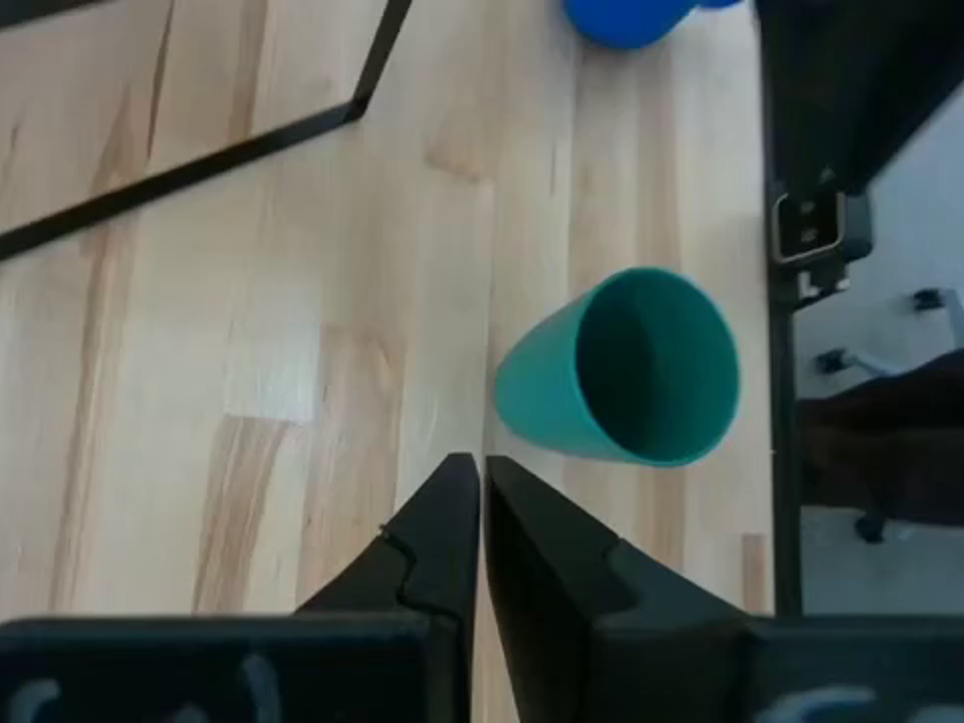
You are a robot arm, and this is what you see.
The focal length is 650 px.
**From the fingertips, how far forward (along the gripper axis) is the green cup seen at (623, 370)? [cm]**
20.8

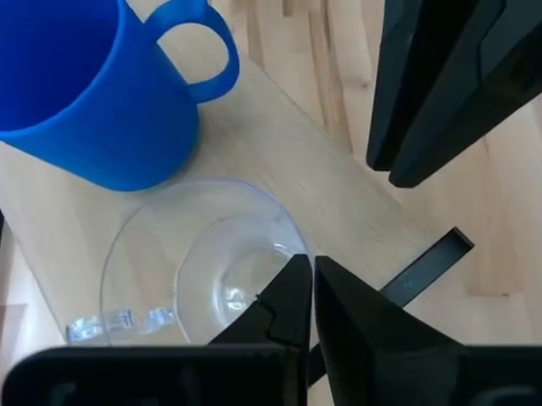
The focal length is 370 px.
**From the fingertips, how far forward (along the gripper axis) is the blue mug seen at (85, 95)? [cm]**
6.8

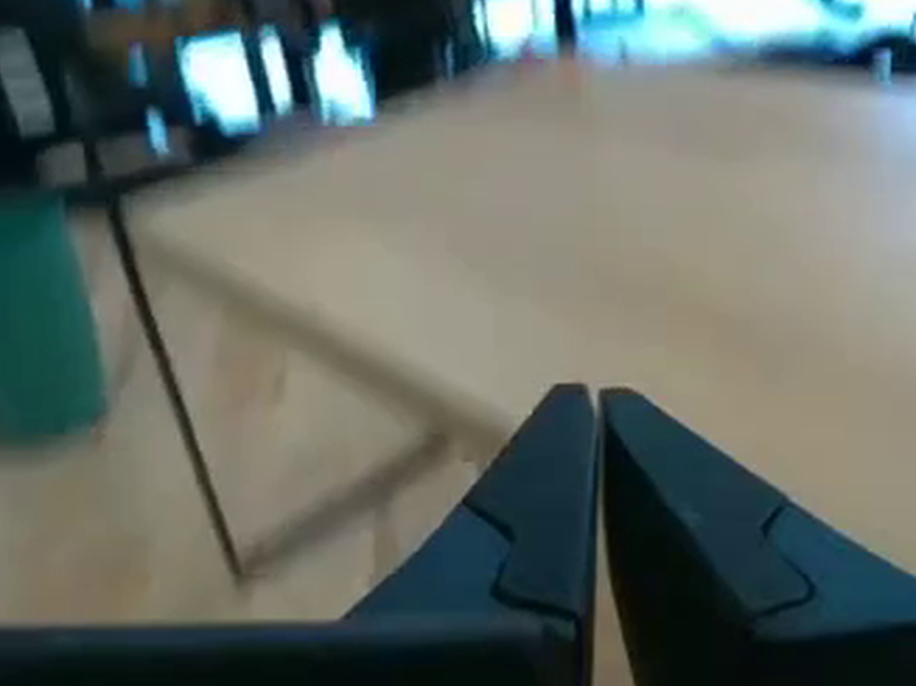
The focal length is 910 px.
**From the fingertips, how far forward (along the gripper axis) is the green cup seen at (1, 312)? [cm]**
26.4

